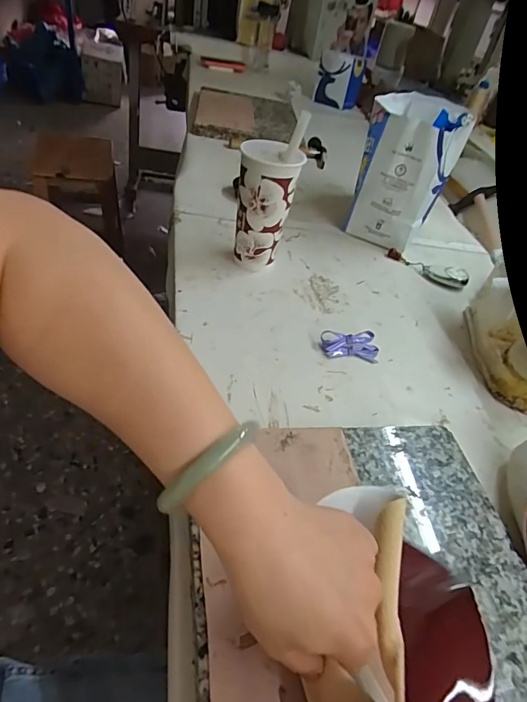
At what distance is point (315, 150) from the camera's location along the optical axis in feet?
3.714

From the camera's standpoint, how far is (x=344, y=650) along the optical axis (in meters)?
0.223

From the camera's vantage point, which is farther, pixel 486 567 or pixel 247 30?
pixel 247 30

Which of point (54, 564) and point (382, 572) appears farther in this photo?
point (54, 564)

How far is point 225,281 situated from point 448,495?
15.97 inches

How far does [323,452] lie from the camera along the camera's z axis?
0.424 m

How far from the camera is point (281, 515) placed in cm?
22.7

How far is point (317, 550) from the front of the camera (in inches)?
9.01

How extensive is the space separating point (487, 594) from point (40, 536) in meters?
0.982

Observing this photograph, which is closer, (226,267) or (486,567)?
(486,567)

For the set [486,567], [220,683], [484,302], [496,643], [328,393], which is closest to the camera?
[220,683]

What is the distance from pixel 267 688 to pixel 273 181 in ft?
1.732

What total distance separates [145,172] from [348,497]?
2363mm

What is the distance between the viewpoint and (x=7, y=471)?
3.686 feet

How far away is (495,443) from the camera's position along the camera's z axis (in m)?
0.511

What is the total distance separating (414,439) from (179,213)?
54.4 cm

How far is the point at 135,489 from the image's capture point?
1141mm

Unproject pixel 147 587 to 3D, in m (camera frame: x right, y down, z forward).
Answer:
(-0.252, 0.515, 0.970)

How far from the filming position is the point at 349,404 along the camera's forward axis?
51.4 cm

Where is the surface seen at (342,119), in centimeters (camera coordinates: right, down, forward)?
(28.6, -83.4, 160.5)

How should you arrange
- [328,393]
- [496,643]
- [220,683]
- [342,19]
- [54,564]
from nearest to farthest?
[220,683]
[496,643]
[328,393]
[54,564]
[342,19]

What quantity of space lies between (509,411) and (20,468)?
1.116m

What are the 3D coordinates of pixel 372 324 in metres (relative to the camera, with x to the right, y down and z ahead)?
(0.156, -0.038, 0.637)
